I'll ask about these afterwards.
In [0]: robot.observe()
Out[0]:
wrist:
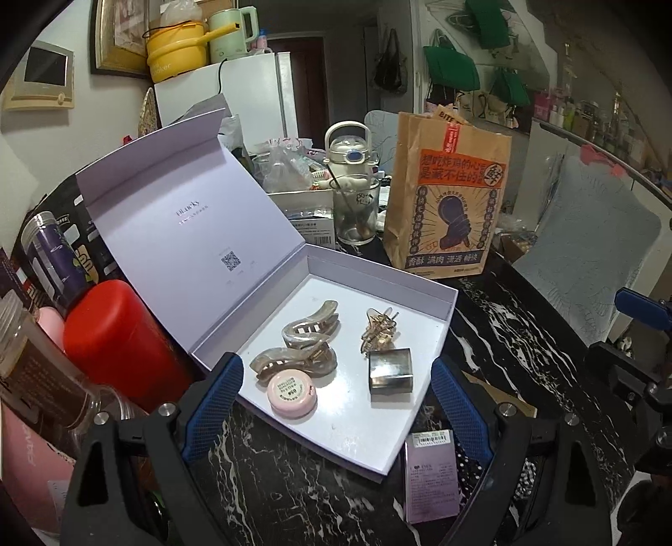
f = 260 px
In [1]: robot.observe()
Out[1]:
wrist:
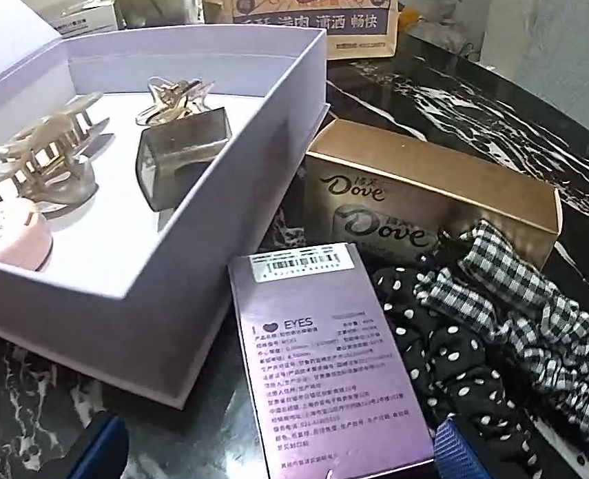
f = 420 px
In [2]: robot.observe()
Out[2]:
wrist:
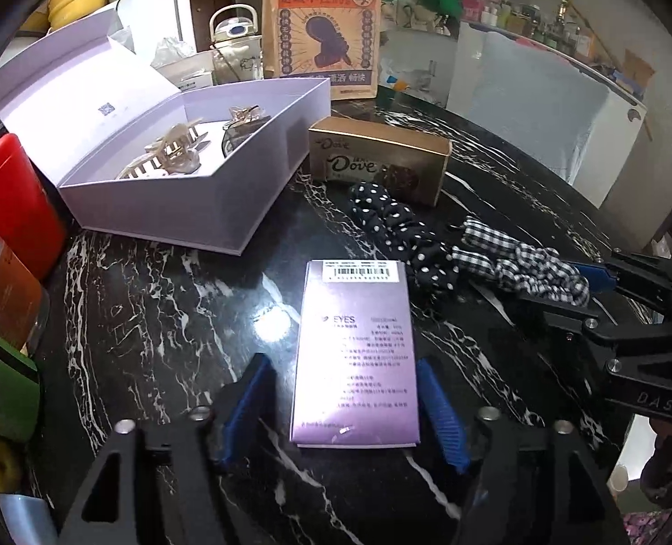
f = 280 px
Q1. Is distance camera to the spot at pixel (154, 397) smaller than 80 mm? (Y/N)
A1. N

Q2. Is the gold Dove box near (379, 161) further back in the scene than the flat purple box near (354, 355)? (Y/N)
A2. Y

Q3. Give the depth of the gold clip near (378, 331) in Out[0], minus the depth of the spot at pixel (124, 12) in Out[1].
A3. -83 mm

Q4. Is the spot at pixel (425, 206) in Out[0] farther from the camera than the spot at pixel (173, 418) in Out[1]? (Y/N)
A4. Y

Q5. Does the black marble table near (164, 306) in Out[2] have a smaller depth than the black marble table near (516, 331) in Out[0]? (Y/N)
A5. Y

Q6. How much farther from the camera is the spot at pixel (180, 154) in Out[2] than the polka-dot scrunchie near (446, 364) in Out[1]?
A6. 94 mm

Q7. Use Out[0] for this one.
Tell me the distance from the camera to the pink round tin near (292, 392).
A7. 238 mm

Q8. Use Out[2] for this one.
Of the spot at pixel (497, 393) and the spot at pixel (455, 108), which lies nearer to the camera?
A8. the spot at pixel (497, 393)

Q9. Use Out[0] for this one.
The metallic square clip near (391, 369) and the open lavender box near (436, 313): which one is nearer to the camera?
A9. the metallic square clip

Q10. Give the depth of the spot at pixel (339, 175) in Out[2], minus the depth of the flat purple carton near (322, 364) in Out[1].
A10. 72 mm

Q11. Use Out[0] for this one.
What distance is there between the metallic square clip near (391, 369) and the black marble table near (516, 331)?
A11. 211 mm

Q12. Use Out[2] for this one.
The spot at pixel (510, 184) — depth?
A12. 225 mm

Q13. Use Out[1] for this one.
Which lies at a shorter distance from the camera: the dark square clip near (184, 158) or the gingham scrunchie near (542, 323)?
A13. the gingham scrunchie

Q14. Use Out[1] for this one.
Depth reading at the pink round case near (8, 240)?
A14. 160 mm

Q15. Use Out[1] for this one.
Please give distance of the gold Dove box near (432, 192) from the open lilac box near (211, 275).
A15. 84 mm

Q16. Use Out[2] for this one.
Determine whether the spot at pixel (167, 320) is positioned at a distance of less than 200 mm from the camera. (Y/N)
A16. Y

